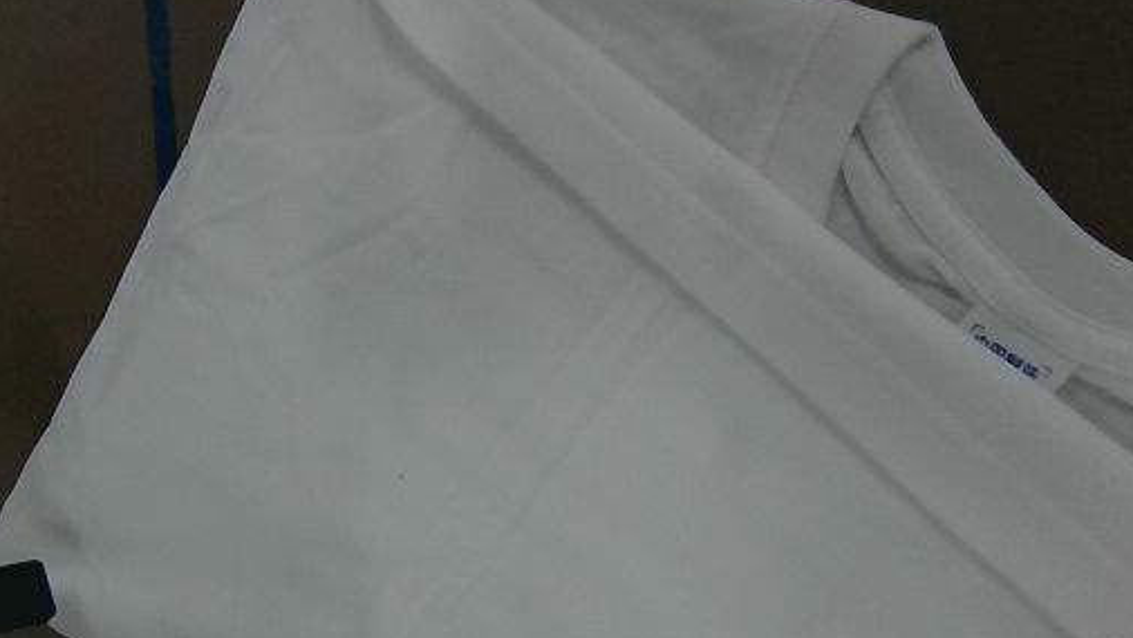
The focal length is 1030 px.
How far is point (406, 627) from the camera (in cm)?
36.3
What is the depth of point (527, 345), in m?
0.331
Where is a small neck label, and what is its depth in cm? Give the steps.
Location: (1002, 339)
Endpoints: (963, 316), (1064, 379)
Span in pixels = sqrt((1064 - 963)^2 + (379 - 316)^2) = 119 px
Real span ≈ 3.0 cm
Depth = focal length * real span / span in pixels = 1030 * 3.0 / 119 = 26.0 cm
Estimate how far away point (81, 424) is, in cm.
40.6
